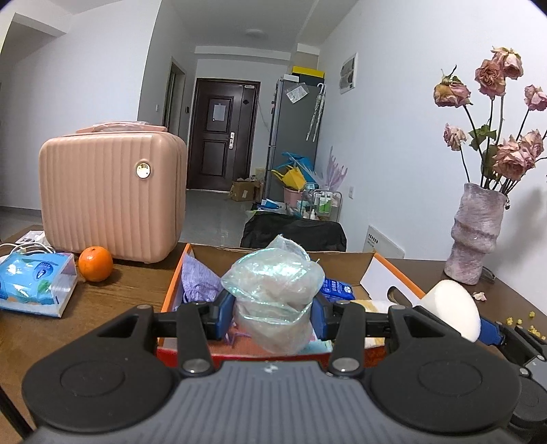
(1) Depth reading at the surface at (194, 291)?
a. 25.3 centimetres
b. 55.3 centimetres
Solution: a.
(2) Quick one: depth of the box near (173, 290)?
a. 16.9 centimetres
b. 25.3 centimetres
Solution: b.
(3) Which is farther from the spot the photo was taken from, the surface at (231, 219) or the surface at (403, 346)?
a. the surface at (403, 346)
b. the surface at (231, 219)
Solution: b.
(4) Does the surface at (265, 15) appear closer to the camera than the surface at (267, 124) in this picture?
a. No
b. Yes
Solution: b.
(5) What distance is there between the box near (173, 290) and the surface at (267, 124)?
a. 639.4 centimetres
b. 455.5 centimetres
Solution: b.
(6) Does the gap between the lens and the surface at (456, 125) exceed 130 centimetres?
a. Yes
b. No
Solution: b.
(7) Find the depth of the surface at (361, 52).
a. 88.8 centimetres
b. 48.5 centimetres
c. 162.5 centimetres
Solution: c.
